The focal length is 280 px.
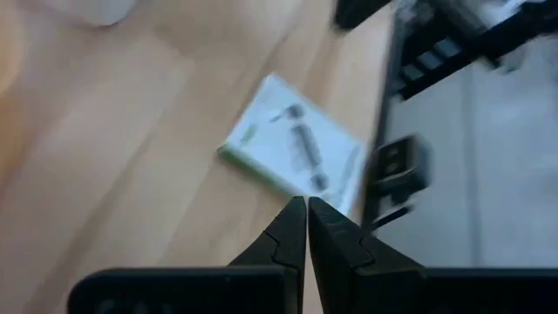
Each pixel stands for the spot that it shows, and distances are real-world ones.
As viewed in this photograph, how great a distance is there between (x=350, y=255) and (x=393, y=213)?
223 mm

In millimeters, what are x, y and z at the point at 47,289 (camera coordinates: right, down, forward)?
(-116, 64, 139)

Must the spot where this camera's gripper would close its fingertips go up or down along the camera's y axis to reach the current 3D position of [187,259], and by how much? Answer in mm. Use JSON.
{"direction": "down", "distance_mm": 43}

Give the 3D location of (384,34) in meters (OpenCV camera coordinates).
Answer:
(0.145, -0.177, 0.396)

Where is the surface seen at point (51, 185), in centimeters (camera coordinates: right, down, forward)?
(-12.6, 1.4, 15.3)

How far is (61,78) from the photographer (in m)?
0.172

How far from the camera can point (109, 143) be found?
174 mm

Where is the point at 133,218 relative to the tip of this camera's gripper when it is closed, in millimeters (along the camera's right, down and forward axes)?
(-98, 16, 58)

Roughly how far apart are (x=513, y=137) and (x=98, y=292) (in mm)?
2663

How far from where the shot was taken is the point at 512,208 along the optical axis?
1.805m

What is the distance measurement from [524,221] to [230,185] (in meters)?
2.213

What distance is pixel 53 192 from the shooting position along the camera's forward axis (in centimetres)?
15.2

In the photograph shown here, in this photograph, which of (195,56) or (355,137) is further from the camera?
(355,137)

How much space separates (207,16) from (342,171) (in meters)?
0.183

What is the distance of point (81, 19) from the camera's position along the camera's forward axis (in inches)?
7.35

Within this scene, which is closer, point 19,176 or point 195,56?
point 19,176

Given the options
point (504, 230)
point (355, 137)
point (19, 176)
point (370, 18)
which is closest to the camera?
point (19, 176)

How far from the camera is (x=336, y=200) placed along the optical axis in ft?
0.812

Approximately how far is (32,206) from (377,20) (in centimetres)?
43.1

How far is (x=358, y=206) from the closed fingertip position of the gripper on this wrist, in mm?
168

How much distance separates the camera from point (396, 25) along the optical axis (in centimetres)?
42.7

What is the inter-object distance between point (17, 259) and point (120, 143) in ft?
0.252

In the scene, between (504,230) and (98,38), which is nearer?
(98,38)

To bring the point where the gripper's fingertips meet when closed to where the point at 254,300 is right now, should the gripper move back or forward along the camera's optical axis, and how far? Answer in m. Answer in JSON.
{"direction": "back", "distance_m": 0.074}

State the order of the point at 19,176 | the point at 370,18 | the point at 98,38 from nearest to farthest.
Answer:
the point at 19,176, the point at 98,38, the point at 370,18

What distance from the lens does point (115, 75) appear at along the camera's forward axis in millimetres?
189

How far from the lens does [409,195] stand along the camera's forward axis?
0.808 ft
